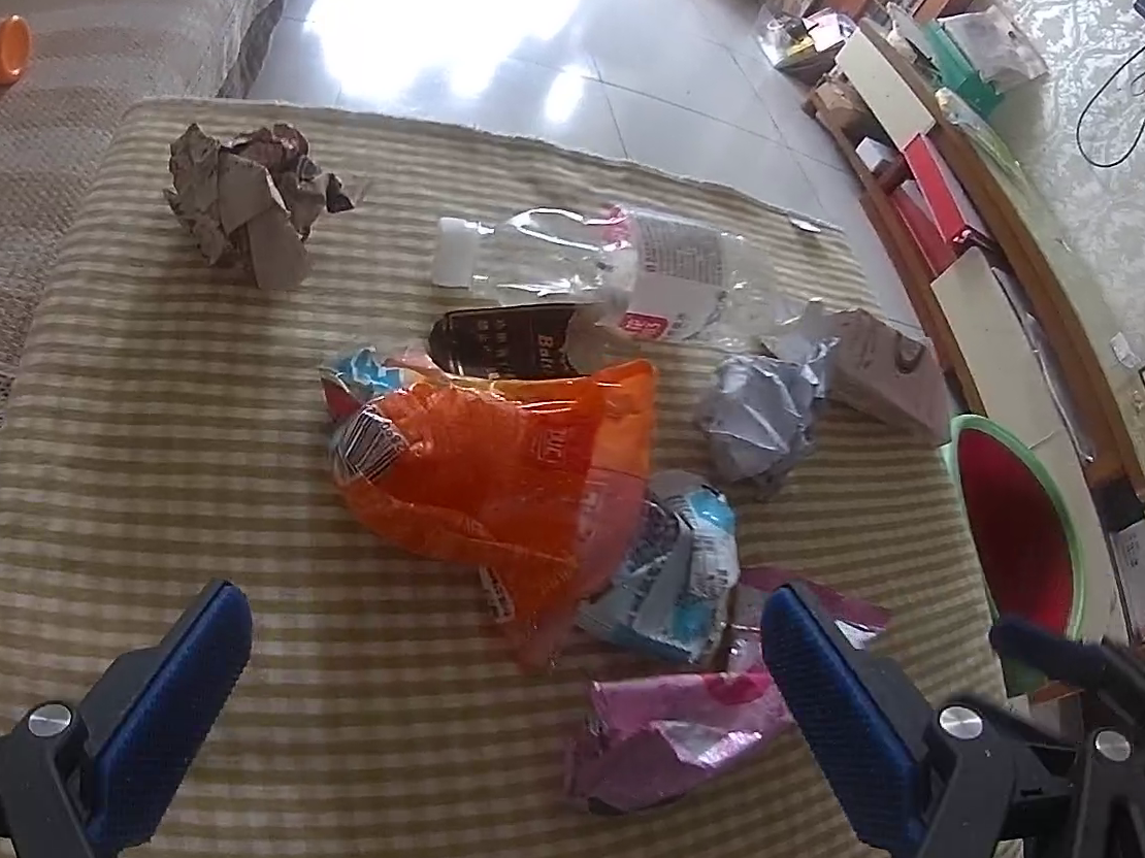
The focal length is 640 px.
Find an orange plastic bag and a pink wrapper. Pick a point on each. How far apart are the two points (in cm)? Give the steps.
Orange plastic bag: at (520, 480), depth ~ 21.2 cm
Pink wrapper: at (652, 739), depth ~ 17.8 cm
Offset across the image ~ 9.1 cm
Depth offset = 21.2 - 17.8 = 3.4 cm
Distance = sqrt(offset across the image**2 + depth offset**2) = sqrt(9.1**2 + 3.4**2) = 9.7 cm
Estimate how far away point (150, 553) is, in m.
0.198
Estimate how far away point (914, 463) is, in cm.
35.3
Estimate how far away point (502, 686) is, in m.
0.217
